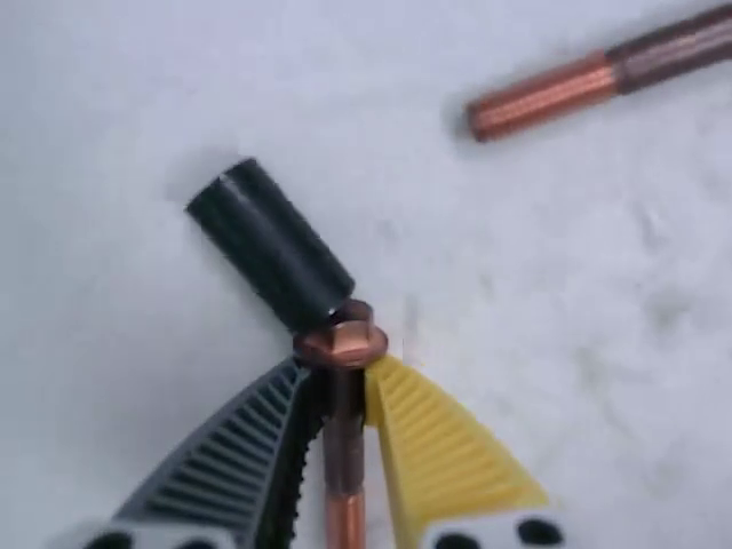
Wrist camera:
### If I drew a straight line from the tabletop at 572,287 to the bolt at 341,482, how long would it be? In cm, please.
approx. 7.2 centimetres

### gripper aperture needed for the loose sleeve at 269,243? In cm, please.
approx. 1.9 centimetres

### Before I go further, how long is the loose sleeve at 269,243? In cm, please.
approx. 3.8 centimetres

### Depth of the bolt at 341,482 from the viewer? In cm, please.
approx. 12.3 centimetres

